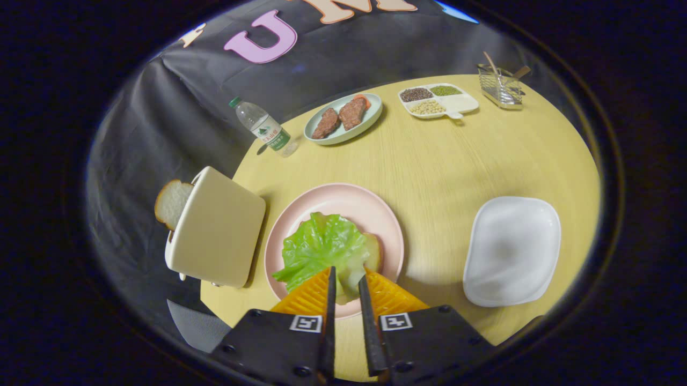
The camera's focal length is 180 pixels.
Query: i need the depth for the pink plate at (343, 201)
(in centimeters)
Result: 26.7 cm
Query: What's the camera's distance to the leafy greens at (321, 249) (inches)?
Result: 7.6 in
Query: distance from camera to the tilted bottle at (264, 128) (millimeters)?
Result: 362 mm
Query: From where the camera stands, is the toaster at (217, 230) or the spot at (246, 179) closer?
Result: the toaster at (217, 230)
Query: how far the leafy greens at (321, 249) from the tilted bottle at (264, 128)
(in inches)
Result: 14.1 in
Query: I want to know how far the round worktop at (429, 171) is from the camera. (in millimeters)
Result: 242 mm
